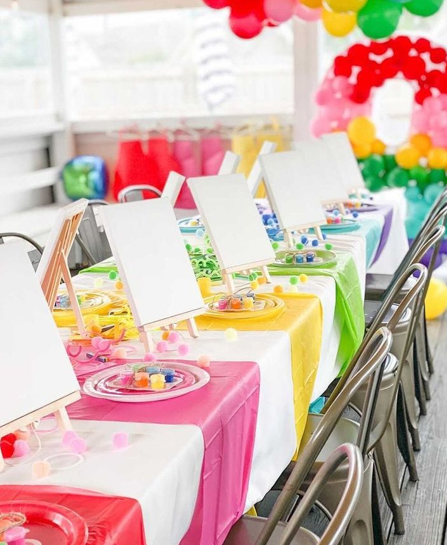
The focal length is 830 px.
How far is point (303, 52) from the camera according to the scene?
6362 millimetres

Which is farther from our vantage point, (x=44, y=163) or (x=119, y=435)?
(x=44, y=163)

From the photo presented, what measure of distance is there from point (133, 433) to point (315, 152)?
264cm

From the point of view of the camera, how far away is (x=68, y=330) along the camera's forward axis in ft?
7.05

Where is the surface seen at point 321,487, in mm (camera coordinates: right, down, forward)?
(131, 289, 1109)

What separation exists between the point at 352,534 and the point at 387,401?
0.59m

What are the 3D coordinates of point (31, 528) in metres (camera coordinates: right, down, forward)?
(-0.26, 0.35, 1.13)

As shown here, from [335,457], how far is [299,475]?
0.72 feet

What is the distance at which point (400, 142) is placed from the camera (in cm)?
632

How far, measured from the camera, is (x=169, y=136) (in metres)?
6.85

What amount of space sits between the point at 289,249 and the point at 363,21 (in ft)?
7.24

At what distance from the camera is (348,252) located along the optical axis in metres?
3.07

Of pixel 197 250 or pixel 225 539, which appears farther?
pixel 197 250

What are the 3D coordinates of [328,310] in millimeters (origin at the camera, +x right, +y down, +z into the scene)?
(323, 117, 2543)

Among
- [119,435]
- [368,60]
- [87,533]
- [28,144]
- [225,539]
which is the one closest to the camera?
[87,533]

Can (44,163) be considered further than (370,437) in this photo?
Yes

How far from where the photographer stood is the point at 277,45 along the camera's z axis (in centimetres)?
669

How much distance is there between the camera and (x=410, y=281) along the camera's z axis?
3.51 meters

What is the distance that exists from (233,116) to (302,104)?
622 mm

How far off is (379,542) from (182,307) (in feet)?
2.99

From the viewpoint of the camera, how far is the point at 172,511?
1.33 m

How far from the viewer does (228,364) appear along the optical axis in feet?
6.01

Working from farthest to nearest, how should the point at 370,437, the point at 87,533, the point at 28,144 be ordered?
the point at 28,144 > the point at 370,437 > the point at 87,533
